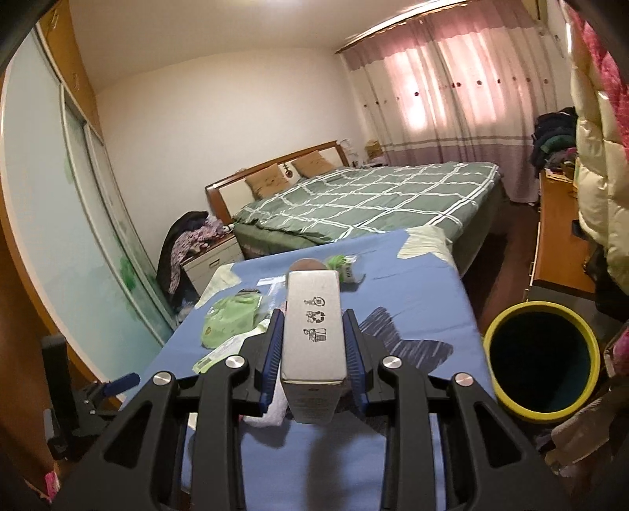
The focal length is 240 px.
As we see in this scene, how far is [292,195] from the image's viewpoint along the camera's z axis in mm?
2355

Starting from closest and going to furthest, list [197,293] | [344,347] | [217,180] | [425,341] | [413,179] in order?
[344,347]
[425,341]
[413,179]
[197,293]
[217,180]

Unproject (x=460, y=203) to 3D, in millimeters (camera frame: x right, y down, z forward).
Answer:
(790, -288, 1084)

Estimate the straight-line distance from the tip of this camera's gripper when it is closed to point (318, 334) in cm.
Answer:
2.8

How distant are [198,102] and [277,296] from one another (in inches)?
106.04

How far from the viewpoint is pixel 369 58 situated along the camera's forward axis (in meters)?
2.553

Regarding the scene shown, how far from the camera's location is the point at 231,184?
2.424 m

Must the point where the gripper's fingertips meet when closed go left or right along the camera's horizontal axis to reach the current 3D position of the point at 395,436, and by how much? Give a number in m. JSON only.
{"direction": "right", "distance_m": 0.020}

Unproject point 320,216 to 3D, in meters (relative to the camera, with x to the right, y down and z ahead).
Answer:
(0.055, -0.269, 1.589)

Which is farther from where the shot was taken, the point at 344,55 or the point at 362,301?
the point at 344,55

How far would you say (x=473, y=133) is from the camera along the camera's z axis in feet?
6.934

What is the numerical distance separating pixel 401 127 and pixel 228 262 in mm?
2851

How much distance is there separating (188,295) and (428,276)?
221.4 centimetres

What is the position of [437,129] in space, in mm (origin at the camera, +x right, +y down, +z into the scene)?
(1611, -1647, 2483)

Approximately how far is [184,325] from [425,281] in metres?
0.542

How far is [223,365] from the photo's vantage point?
73mm

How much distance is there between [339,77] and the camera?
2995mm

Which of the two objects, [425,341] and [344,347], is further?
[425,341]

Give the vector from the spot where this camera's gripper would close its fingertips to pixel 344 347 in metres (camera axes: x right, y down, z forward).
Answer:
(0.013, 0.002, -0.032)

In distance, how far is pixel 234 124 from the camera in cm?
237.9

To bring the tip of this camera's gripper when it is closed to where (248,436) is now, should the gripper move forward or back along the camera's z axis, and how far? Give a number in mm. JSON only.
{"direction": "forward", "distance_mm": 103}

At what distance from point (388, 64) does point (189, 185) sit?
118.98 inches

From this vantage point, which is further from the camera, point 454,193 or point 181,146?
point 181,146

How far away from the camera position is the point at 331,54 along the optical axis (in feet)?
9.262

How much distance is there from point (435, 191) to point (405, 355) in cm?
138.7

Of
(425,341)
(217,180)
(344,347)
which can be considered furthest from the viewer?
(217,180)

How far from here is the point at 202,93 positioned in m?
2.075
